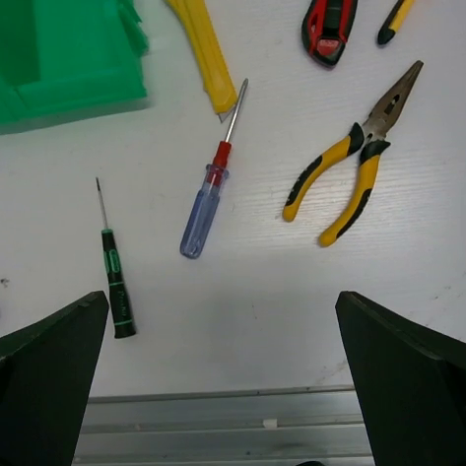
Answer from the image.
[request] Does the gripper undershoot the screwdriver at pixel (206, 202) with its fingertips when it advances 30 cm in its pointing direction? (yes/no)
[reply] No
[request] which way does the red utility knife at pixel (326, 27) move in the image to get to the screwdriver at pixel (206, 202), up or down?
[reply] Down
[request] Which horizontal direction in the frame leads the red utility knife at pixel (326, 27) to the screwdriver at pixel (206, 202)?
[reply] Left
